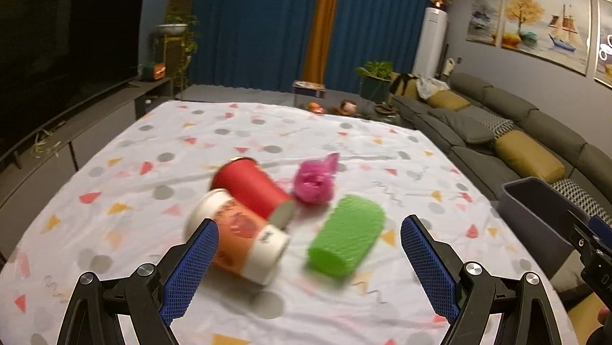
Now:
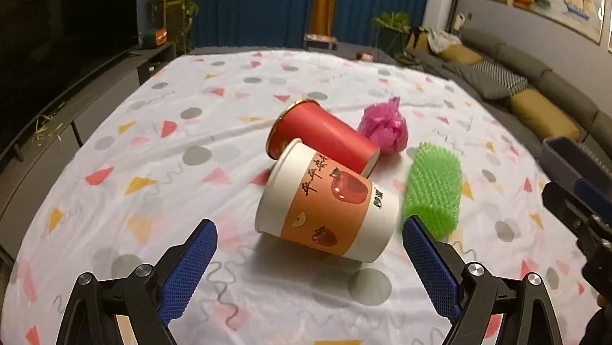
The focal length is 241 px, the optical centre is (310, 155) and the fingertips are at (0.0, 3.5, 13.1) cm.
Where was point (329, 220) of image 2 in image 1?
[227, 247]
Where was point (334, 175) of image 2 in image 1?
[234, 217]
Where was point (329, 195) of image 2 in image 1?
[226, 229]
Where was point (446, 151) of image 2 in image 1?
[371, 203]
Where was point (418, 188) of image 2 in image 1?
[324, 233]
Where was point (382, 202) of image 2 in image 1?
[269, 240]
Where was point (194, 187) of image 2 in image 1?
[156, 216]
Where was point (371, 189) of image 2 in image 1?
[261, 229]
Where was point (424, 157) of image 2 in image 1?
[344, 207]
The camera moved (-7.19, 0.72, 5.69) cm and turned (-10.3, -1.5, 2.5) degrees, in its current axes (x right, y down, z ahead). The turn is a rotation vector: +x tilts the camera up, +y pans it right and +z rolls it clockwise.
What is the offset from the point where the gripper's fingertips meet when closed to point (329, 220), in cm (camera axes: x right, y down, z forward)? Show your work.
Match in image 1: (227, 247)
Lens distortion: too large to triangulate
Depth ≈ 13.5 cm
Right of the camera = (x - centre x) * depth / focal length = (329 - 310) * 13.5 / 241 = 1.1 cm
Down from the camera = (y - centre y) * depth / focal length = (220 - 155) * 13.5 / 241 = 3.6 cm
From the fingertips = (right, down, depth) - fingertips = (1.1, 3.6, 13.5) - (0.0, 3.5, 13.1) = (1.1, 0.1, 0.4) cm
Between the fingers? yes
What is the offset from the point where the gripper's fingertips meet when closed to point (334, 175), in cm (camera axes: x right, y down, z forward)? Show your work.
Match in image 1: (234, 217)
Lens distortion: small
With the camera's turn undone = (234, 217) rotated by (10.3, 1.5, -2.5) degrees = (245, 175)
Disparity in x = 245 - 334 = -89 px
Pixels from centre = 245 - 310 = -65 px
Depth = (focal length * move right - pixels from centre * move ahead) / disparity = (241 * (-7.19) - (-65) * 5.69) / (-89) = (-1732.79 - (-369.85)) / (-89) = -1362.94 / (-89) = 15.3 cm
Right of the camera = (x - centre x) * depth / focal length = (334 - 310) * 15.3 / 241 = 1.5 cm
Down from the camera = (y - centre y) * depth / focal length = (175 - 155) * 15.3 / 241 = 1.3 cm
From the fingertips = (right, down, depth) - fingertips = (1.5, 1.3, 15.3) - (0.0, 3.5, 13.1) = (1.5, -2.2, 2.2) cm
Between the fingers? no
